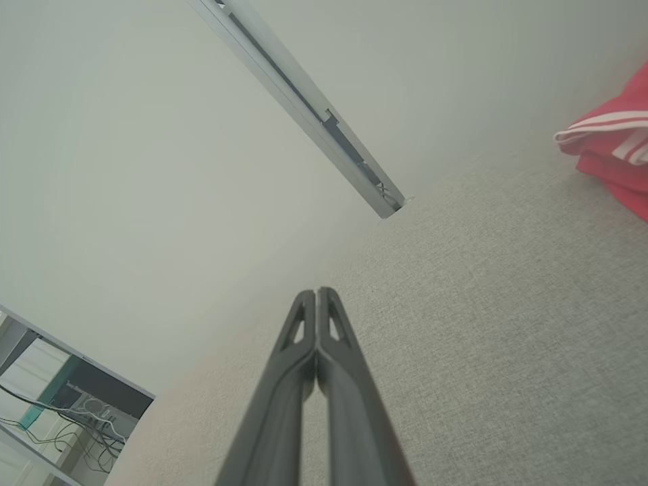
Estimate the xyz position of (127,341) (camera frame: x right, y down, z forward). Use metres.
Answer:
(-0.571, 0.289, 0.946)

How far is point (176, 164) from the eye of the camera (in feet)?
2.335

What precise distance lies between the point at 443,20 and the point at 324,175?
1.160ft

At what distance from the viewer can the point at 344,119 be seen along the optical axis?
68.3cm

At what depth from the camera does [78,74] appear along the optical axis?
61.1 cm

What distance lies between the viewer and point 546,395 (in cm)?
17.9

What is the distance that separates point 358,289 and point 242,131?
463mm

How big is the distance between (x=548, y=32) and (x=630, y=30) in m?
0.145

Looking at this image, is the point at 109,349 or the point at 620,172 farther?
the point at 109,349

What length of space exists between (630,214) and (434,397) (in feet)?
0.567

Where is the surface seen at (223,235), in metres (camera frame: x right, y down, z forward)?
(-0.240, -0.017, 0.795)

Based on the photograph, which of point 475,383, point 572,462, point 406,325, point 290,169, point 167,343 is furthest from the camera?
point 167,343

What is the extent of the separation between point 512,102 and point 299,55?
420mm

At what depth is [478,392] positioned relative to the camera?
204 mm

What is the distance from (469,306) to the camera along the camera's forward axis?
252 millimetres

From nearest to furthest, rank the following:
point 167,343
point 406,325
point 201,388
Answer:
point 406,325 → point 201,388 → point 167,343

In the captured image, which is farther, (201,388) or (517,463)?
(201,388)

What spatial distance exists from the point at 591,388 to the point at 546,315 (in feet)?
0.163

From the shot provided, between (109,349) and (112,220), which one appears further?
(109,349)

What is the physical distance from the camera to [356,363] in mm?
74

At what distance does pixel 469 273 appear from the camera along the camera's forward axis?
0.907 ft

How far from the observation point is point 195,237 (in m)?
0.795

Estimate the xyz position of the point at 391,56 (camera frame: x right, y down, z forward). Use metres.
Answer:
(0.126, -0.346, 0.623)
